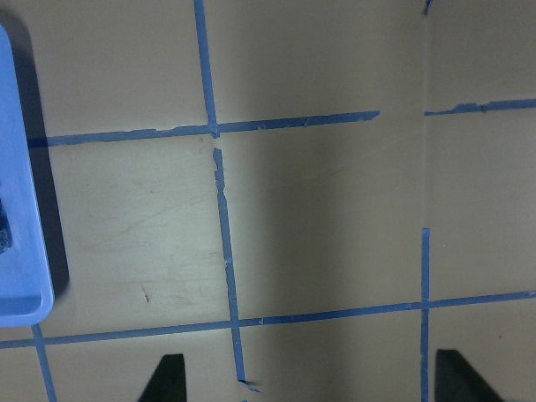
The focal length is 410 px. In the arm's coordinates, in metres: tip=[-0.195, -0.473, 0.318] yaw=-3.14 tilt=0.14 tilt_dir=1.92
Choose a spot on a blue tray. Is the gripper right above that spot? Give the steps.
Blue tray: at (20, 278)
Where the gripper would land: (272, 198)
Gap right in the picture ≈ -0.297 m
Gap up in the picture ≈ -0.090 m
Picture right, in the arm's axes = (cos(yaw), sin(yaw)) = (cos(-3.14), sin(-3.14)) = (-1.000, -0.002)
Picture up, in the arm's axes = (-sin(yaw), cos(yaw)) = (0.002, -1.000)
Move = gap right · picture right + gap up · picture up = -0.297 · (-1.000, -0.002) + (-0.090) · (0.002, -1.000) = (0.297, 0.091) m
Target = tip + move = (-0.195, -0.473) + (0.297, 0.091) = (0.102, -0.382) m
Distance to move = √(0.297² + 0.091²) = 0.311 m
Lined up (within 0.02 m)? 0.311 ≥ 0.02, so no
